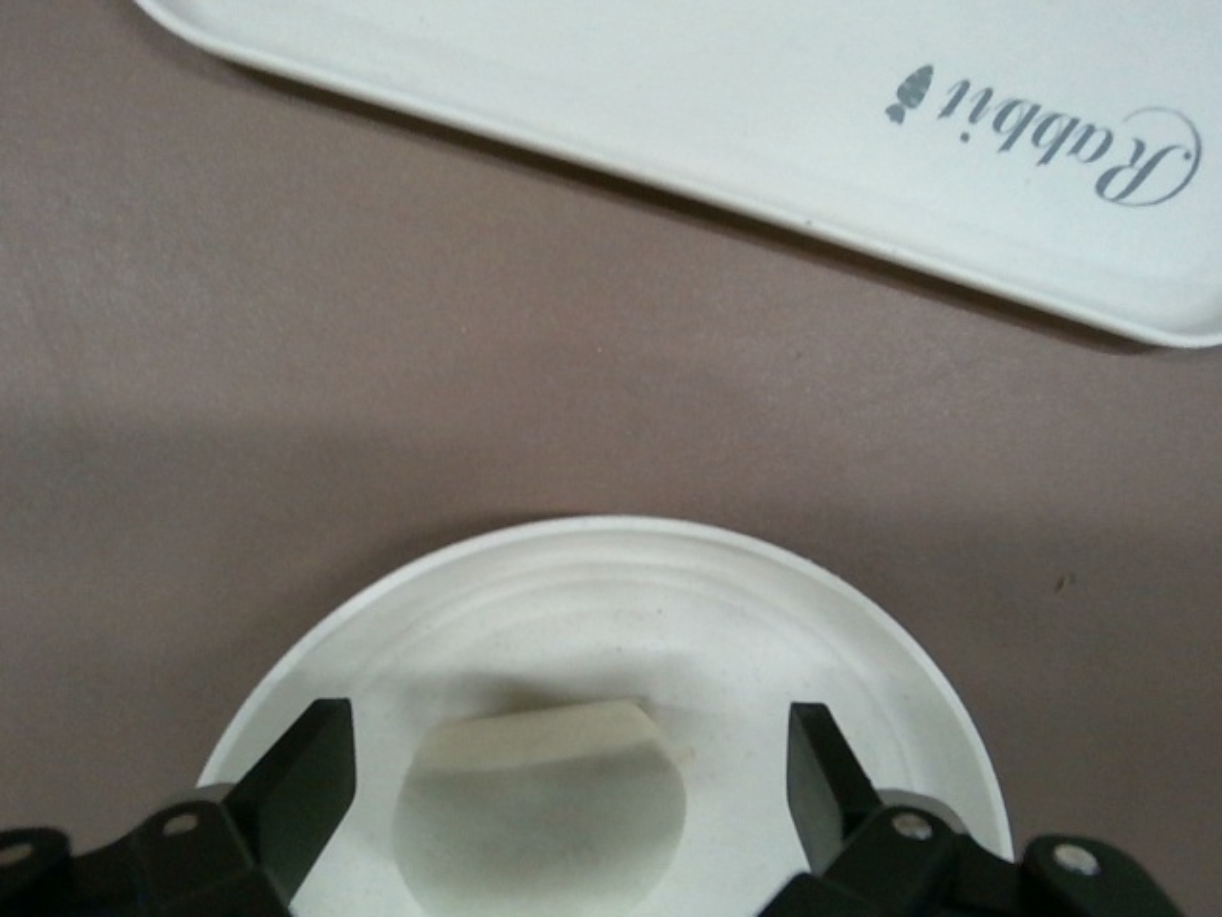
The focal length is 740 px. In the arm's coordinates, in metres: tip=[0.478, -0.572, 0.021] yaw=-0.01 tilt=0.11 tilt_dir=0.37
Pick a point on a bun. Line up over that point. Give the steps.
Bun: at (545, 742)
Spot straight below the gripper: (570, 746)
Error right in the image ~ -0.005 m
Error up in the image ~ 0.000 m
Image right, in the arm's axes = (cos(yaw), sin(yaw)) = (cos(-0.01), sin(-0.01)) = (1.000, -0.010)
Image up, in the arm's axes = (-sin(yaw), cos(yaw)) = (0.010, 1.000)
Move = error right * image right + error up * image up = -0.005 * (1.000, -0.010) + 0.000 * (0.010, 1.000) = (-0.005, 0.000) m
Target = tip + move = (0.478, -0.572) + (-0.005, 0.000) = (0.473, -0.572) m
Length of the move = sqrt((-0.005)**2 + 0.000**2) = 0.005 m
Lined up before moving (within 0.02 m)? 0.005 < 0.02, so yes
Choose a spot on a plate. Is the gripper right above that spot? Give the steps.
Plate: at (841, 633)
Spot straight below the gripper: (570, 746)
Error right in the image ~ 0.068 m
Error up in the image ~ 0.020 m
Image right, in the arm's axes = (cos(yaw), sin(yaw)) = (cos(-0.01), sin(-0.01)) = (1.000, -0.010)
Image up, in the arm's axes = (-sin(yaw), cos(yaw)) = (0.010, 1.000)
Move = error right * image right + error up * image up = 0.068 * (1.000, -0.010) + 0.020 * (0.010, 1.000) = (0.068, 0.019) m
Target = tip + move = (0.478, -0.572) + (0.068, 0.019) = (0.546, -0.553) m
Length of the move = sqrt(0.068**2 + 0.019**2) = 0.071 m
Lined up (within 0.02 m)? 0.071 >= 0.02, so no
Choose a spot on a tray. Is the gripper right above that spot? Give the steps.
Tray: at (764, 98)
Spot straight below the gripper: (570, 746)
Error right in the image ~ 0.051 m
Error up in the image ~ 0.152 m
Image right, in the arm's axes = (cos(yaw), sin(yaw)) = (cos(-0.01), sin(-0.01)) = (1.000, -0.010)
Image up, in the arm's axes = (-sin(yaw), cos(yaw)) = (0.010, 1.000)
Move = error right * image right + error up * image up = 0.051 * (1.000, -0.010) + 0.152 * (0.010, 1.000) = (0.053, 0.151) m
Target = tip + move = (0.478, -0.572) + (0.053, 0.151) = (0.531, -0.421) m
Length of the move = sqrt(0.053**2 + 0.151**2) = 0.160 m
Lined up (within 0.02 m)? 0.160 >= 0.02, so no
